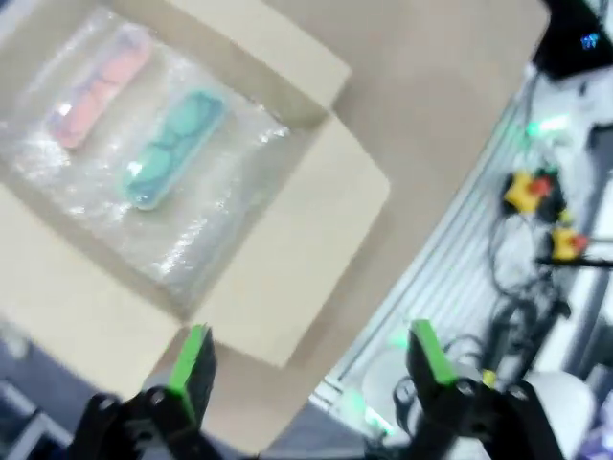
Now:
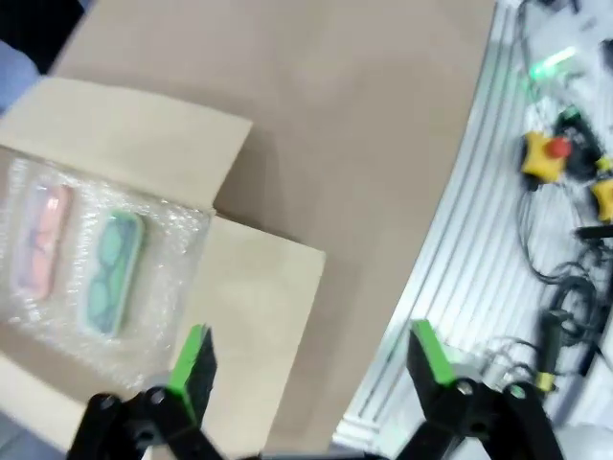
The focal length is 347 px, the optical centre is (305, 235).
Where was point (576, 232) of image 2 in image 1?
[533, 260]
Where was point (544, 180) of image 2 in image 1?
[519, 211]
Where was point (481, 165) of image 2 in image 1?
[474, 182]
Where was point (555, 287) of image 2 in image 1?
[507, 300]
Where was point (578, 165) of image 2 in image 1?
[545, 210]
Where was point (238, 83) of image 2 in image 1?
[344, 36]
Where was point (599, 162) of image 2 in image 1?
[560, 214]
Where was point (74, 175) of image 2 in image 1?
[165, 43]
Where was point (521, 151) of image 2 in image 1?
[506, 183]
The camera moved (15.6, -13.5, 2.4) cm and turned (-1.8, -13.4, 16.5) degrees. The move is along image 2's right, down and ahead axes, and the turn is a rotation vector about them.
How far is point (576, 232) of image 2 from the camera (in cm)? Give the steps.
Match in image 1: (533, 260)
Lens distortion: too large to triangulate
Depth by eye ≈ 52.3 cm
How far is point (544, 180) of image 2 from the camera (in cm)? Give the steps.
Match in image 1: (519, 211)
Lens distortion: too large to triangulate
Depth by eye ≈ 56.3 cm
